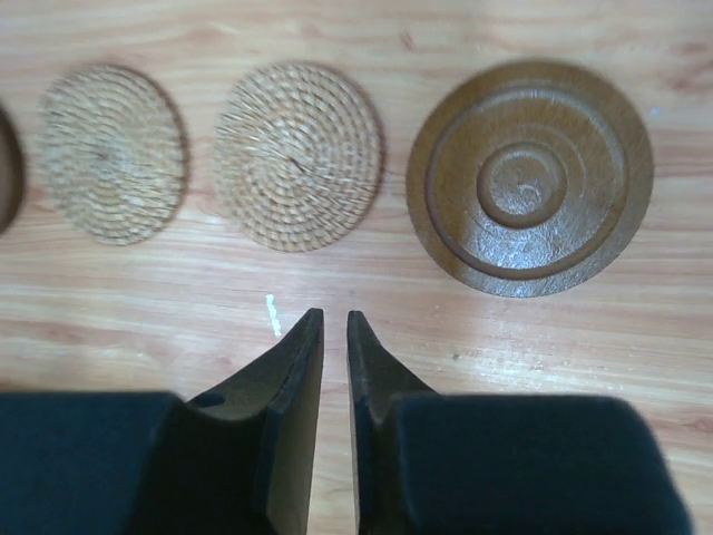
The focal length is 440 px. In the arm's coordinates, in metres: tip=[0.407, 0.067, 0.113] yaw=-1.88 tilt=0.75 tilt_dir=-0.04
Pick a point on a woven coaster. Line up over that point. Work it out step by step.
Woven coaster: pixel (298, 139)
Where the gripper would land: (381, 276)
Offset right in the image ~ -0.045 m
Offset up in the image ~ 0.073 m
Image right, in the arm's axes = (cos(yaw), sin(yaw)) = (cos(-1.88), sin(-1.88)) = (-0.304, -0.953)
Image up, in the arm's axes = (-sin(yaw), cos(yaw)) = (0.953, -0.304)
Move = offset right * image right + offset up * image up = -0.045 * (-0.304, -0.953) + 0.073 * (0.953, -0.304) = (0.083, 0.021) m
Goal = tip + move = (0.407, 0.067) + (0.083, 0.021) = (0.490, 0.088) m
Length of the move = sqrt(0.083**2 + 0.021**2) = 0.086 m
Lined up before moving (within 0.02 m)? 0.086 >= 0.02, so no
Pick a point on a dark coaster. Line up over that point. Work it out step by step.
Dark coaster: pixel (530, 175)
Where the gripper would land: (381, 276)
Offset right in the image ~ 0.072 m
Offset up in the image ~ 0.053 m
Image right, in the arm's axes = (cos(yaw), sin(yaw)) = (cos(-1.88), sin(-1.88)) = (-0.304, -0.953)
Image up, in the arm's axes = (-sin(yaw), cos(yaw)) = (0.953, -0.304)
Move = offset right * image right + offset up * image up = 0.072 * (-0.304, -0.953) + 0.053 * (0.953, -0.304) = (0.029, -0.085) m
Goal = tip + move = (0.407, 0.067) + (0.029, -0.085) = (0.436, -0.018) m
Length of the move = sqrt(0.029**2 + (-0.085)**2) = 0.090 m
Lined up before moving (within 0.02 m)? 0.090 >= 0.02, so no
